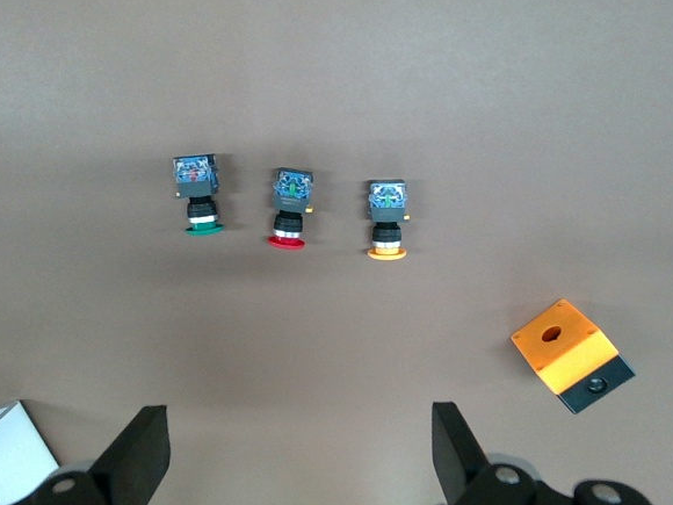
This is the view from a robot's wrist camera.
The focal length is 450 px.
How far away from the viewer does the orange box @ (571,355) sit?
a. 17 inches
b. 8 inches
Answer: a. 17 inches
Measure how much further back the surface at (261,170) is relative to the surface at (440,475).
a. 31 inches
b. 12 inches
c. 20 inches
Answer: b. 12 inches
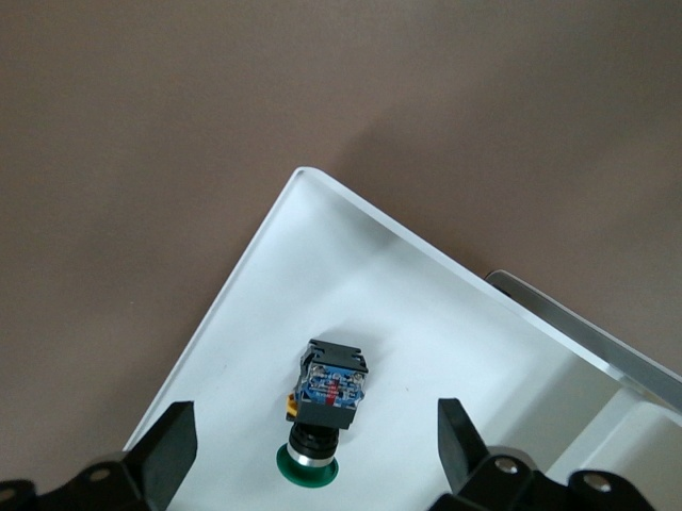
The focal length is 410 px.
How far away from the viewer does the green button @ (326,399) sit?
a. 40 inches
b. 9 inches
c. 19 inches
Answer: b. 9 inches
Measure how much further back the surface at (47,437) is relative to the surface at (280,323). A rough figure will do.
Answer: 4 inches
